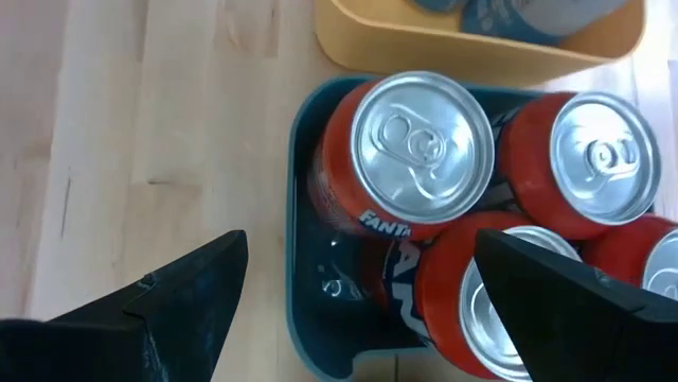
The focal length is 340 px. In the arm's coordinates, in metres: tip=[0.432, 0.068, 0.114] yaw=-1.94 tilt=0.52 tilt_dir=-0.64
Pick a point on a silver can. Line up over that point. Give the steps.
Silver can: pixel (488, 340)
Where the gripper would land: (326, 242)
Offset right in the picture ≈ 0.043 m
Offset up in the picture ≈ -0.031 m
Picture right, in the arm's axes = (cos(yaw), sin(yaw)) = (cos(-1.94), sin(-1.94)) = (-0.361, -0.933)
Picture up, in the arm's axes = (-sin(yaw), cos(yaw)) = (0.933, -0.361)
Move = offset right × picture right + offset up × picture up = 0.043 × (-0.361, -0.933) + (-0.031) × (0.933, -0.361) = (-0.044, -0.029) m
Target = tip + move = (0.432, 0.068) + (-0.044, -0.029) = (0.388, 0.039) m
Distance to move = √((-0.044)² + (-0.029)²) = 0.053 m
Lined up to begin with (within 0.02 m)? 0.053 ≥ 0.02, so no
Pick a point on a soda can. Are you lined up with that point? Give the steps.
Soda can: pixel (400, 171)
Where the gripper would land: (326, 242)
Offset right in the picture ≈ 0.011 m
Offset up in the picture ≈ 0.026 m
Picture right, in the arm's axes = (cos(yaw), sin(yaw)) = (cos(-1.94), sin(-1.94)) = (-0.361, -0.933)
Picture up, in the arm's axes = (-sin(yaw), cos(yaw)) = (0.933, -0.361)
Move = offset right × picture right + offset up × picture up = 0.011 × (-0.361, -0.933) + 0.026 × (0.933, -0.361) = (0.020, -0.020) m
Target = tip + move = (0.432, 0.068) + (0.020, -0.020) = (0.452, 0.048) m
Distance to move = √(0.020² + (-0.020)²) = 0.028 m
Lined up (within 0.02 m)? 0.028 ≥ 0.02, so no
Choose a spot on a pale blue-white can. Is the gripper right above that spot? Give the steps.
Pale blue-white can: pixel (537, 21)
Where the gripper would land: (326, 242)
Offset right in the picture ≈ 0.122 m
Offset up in the picture ≈ 0.135 m
Picture right, in the arm's axes = (cos(yaw), sin(yaw)) = (cos(-1.94), sin(-1.94)) = (-0.361, -0.933)
Picture up, in the arm's axes = (-sin(yaw), cos(yaw)) = (0.933, -0.361)
Move = offset right × picture right + offset up × picture up = 0.122 × (-0.361, -0.933) + 0.135 × (0.933, -0.361) = (0.082, -0.163) m
Target = tip + move = (0.432, 0.068) + (0.082, -0.163) = (0.514, -0.095) m
Distance to move = √(0.082² + (-0.163)²) = 0.182 m
Lined up (within 0.02 m)? 0.182 ≥ 0.02, so no
